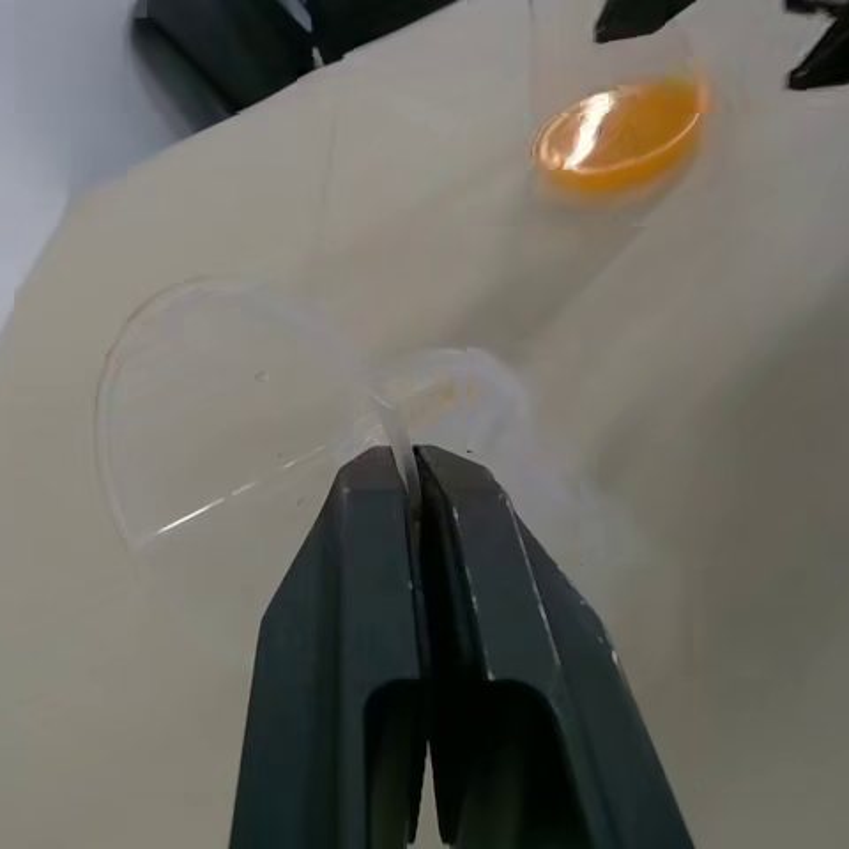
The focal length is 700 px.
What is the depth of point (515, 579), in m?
0.07
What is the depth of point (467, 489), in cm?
7.7
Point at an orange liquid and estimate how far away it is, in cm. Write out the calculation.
Pixel: (619, 135)
Endpoints: (535, 162), (699, 120)
Span in pixels = sqrt((699 - 535)^2 + (162 - 120)^2) = 169 px
True span: about 9.1 cm
Depth = focal length * true span / span in pixels = 700 * 9.1 / 169 = 37.7 cm
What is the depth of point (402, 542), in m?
0.07
